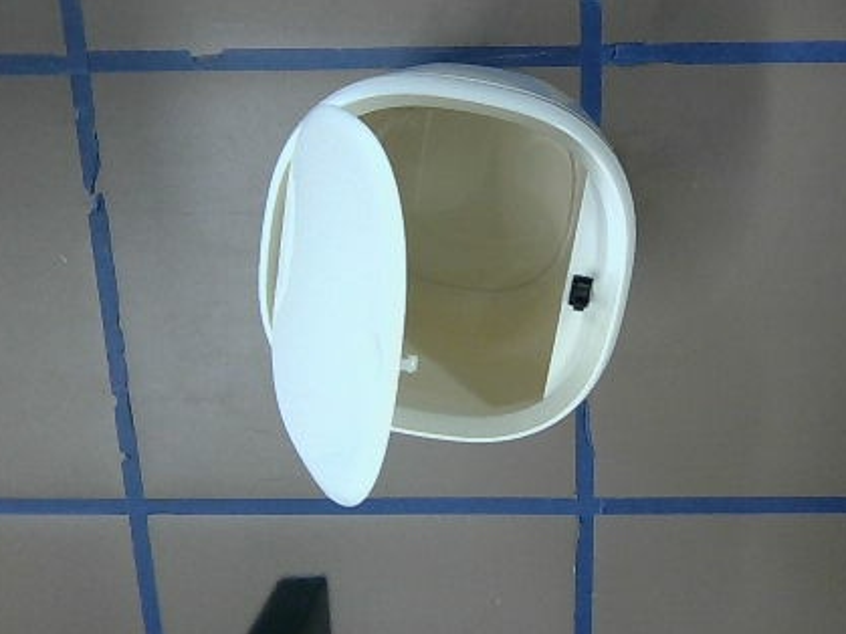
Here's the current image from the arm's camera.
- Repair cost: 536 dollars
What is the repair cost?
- 536 dollars
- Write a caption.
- An open white bin seen from above on a surface marked with blue tape.
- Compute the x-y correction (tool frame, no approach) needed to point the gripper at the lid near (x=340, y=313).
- left: 7.1 cm and up: 3.0 cm
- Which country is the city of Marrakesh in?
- Marrakesh is in Morocco.
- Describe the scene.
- A white, rounded container sits with its lid swung open, seen from above. Its inside looks empty, with a small black part on the inner right side. Blue tape forms a grid on the grey-brown surface beneath it, and a dark shape pokes in at the bottom edge.
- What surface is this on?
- A grey-brown surface with blue tape lines
